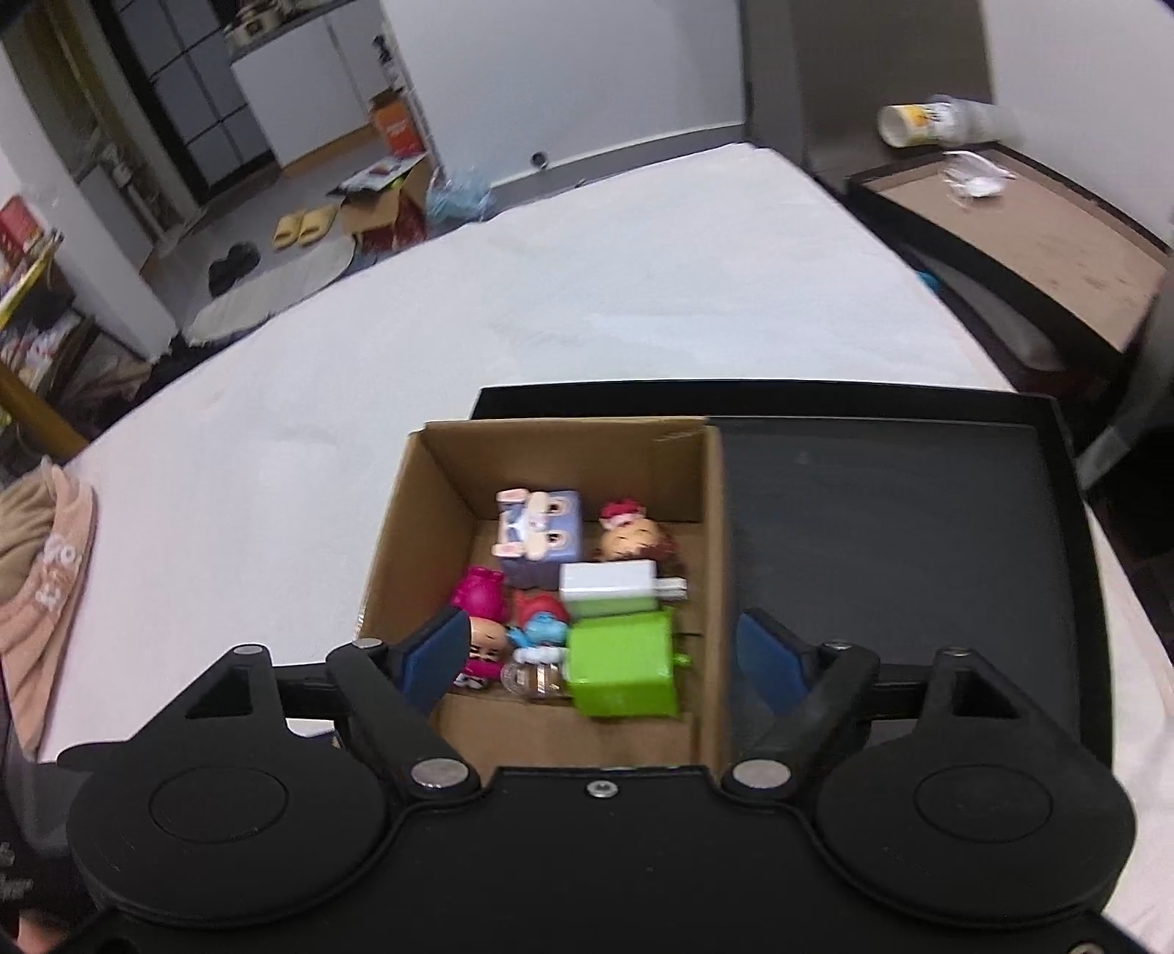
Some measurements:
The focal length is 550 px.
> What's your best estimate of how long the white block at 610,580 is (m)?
About 0.063 metres
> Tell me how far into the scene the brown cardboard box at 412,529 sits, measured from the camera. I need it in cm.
About 26.2 centimetres
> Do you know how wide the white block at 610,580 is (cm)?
About 2.6 centimetres
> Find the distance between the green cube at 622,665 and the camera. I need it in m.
About 0.242 metres
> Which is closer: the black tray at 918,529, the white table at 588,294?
The black tray
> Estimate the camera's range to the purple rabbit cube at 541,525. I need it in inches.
About 11.4 inches
